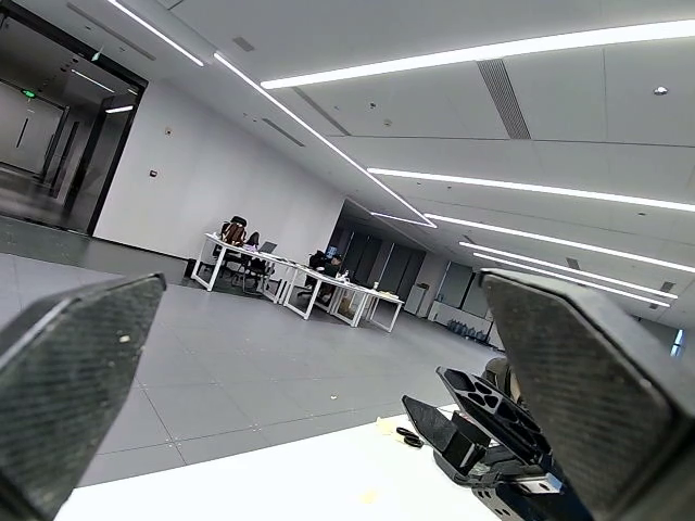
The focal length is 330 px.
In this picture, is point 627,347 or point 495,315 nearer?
point 627,347

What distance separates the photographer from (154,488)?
41.4 cm

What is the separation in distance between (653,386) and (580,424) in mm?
16

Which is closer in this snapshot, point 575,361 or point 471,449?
point 575,361

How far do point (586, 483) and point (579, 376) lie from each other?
0.02 meters

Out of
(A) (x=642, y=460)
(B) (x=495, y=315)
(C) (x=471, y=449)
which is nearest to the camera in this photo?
(A) (x=642, y=460)

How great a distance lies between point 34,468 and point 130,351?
0.099ft

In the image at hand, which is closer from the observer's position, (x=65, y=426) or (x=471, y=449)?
(x=65, y=426)

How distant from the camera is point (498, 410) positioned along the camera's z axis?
0.792 ft

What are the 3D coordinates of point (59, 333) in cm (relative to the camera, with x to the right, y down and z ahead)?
(-4.9, 1.1, 5.7)

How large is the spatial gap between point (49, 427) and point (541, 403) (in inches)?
3.62

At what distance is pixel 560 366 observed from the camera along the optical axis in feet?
0.21

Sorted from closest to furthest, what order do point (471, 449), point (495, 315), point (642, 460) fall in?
point (642, 460), point (495, 315), point (471, 449)

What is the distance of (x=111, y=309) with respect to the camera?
7.1 centimetres

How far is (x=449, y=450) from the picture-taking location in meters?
0.24

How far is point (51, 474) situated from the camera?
2.11 inches

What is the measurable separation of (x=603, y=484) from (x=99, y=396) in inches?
3.65

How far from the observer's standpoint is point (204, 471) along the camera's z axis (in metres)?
0.48

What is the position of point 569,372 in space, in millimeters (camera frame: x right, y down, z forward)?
(42, 19, 61)

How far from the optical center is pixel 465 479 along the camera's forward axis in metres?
0.24

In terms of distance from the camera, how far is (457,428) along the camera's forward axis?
248 mm

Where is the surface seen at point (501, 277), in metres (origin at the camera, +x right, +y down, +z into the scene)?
(0.042, 0.001, 0.086)
